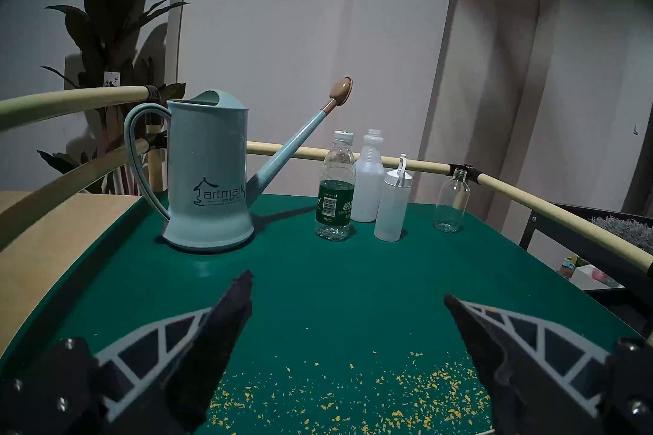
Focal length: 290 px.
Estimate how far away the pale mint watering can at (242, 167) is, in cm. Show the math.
Real size ≈ 20.3 cm
Edges: (237, 99), (249, 237)
Apparent size = √((249 − 237)² + (237 − 99)²) = 139 px
Depth = focal length × real size ÷ apparent size = 290 × 20.3 ÷ 139 = 42.4 cm
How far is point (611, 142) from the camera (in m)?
2.37
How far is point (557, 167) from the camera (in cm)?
197.5
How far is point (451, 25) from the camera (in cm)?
161.1
